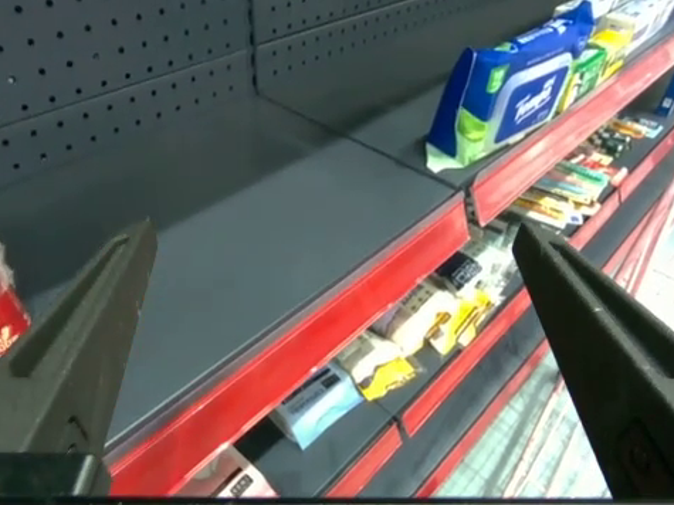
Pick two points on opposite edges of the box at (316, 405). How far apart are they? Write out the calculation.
Actual size ≈ 12.7 cm
Endpoints: (284, 432), (350, 378)
Size in the image = √((350 - 284)² + (432 - 378)²) = 85 px
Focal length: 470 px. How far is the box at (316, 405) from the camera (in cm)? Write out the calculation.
Depth = focal length × actual size / size in the image = 470 × 12.7 / 85 = 70.2 cm
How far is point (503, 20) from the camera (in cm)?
80.1
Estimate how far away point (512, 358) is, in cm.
121.3
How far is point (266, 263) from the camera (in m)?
0.363
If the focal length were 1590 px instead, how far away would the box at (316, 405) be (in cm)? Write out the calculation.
Depth = focal length × actual size / size in the image = 1590 × 12.7 / 85 = 237.6 cm
